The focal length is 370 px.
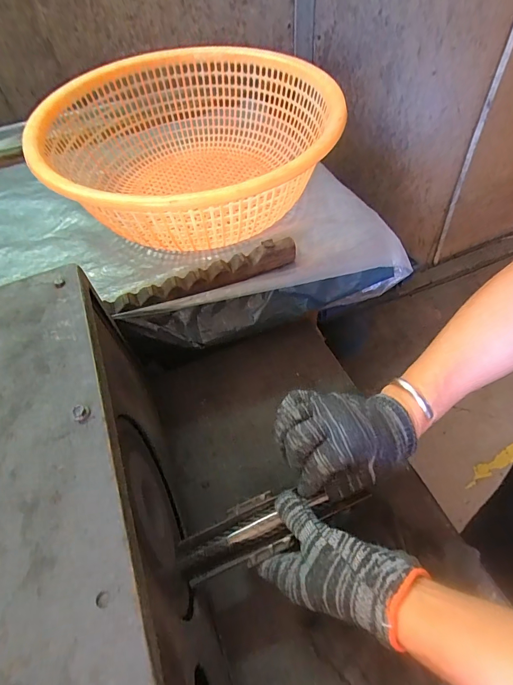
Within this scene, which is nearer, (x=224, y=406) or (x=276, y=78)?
(x=224, y=406)

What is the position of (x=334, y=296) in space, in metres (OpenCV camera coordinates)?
(0.106, -0.063, 0.496)

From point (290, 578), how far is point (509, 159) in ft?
5.315

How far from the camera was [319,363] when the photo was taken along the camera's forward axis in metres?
0.541

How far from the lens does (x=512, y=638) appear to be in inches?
8.77

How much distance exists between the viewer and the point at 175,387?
52.4 cm

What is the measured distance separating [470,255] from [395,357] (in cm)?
64.3

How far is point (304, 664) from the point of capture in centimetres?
33.7

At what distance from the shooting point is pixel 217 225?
0.436 meters

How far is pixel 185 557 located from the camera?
1.072 ft

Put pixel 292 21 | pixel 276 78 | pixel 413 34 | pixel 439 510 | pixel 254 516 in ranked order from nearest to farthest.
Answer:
pixel 254 516 < pixel 439 510 < pixel 276 78 < pixel 292 21 < pixel 413 34

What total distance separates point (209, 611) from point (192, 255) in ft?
1.323

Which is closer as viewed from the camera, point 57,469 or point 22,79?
point 57,469

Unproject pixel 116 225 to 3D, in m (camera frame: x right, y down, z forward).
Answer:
(-0.173, -0.143, 0.449)

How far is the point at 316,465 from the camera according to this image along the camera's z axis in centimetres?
31.6

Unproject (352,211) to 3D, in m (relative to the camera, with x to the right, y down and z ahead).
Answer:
(0.142, -0.194, 0.540)

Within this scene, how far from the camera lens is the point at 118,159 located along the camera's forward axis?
603mm

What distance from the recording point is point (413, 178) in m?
1.213

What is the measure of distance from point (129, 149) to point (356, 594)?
0.675 meters

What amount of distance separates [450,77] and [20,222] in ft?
3.710

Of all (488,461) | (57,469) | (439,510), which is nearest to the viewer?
(57,469)

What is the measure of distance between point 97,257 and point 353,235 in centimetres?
35.7

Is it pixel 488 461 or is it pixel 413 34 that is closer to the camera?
pixel 413 34
